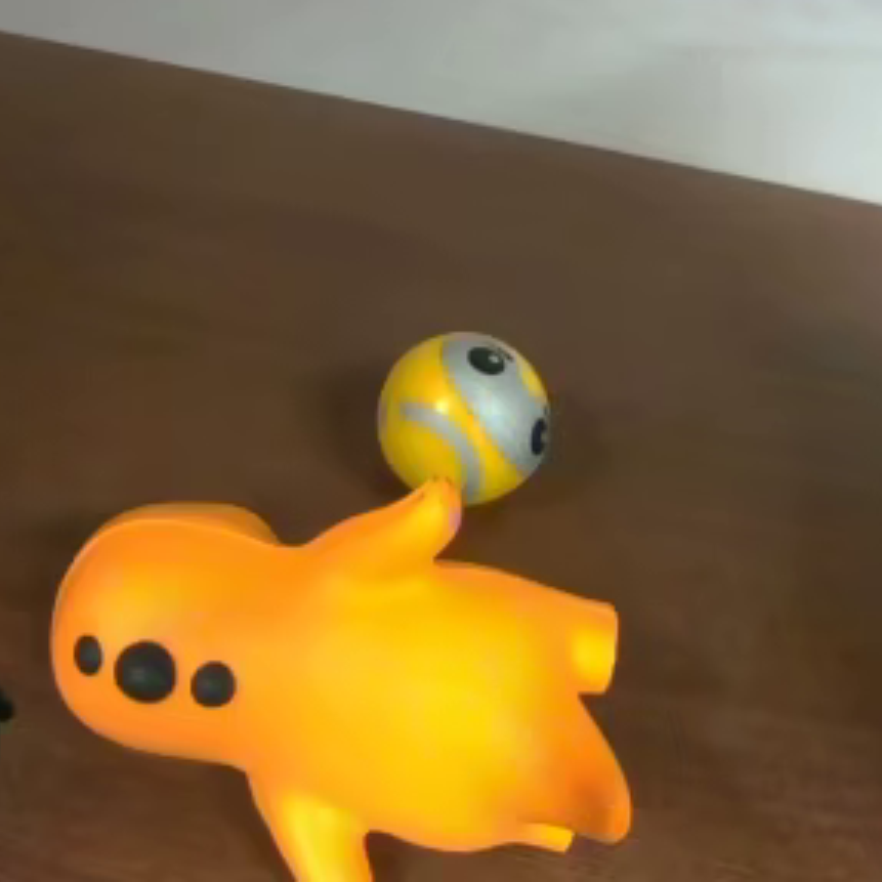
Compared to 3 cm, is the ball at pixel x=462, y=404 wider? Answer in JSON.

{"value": true}

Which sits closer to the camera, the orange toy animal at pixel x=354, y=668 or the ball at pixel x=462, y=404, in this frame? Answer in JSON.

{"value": "orange toy animal"}

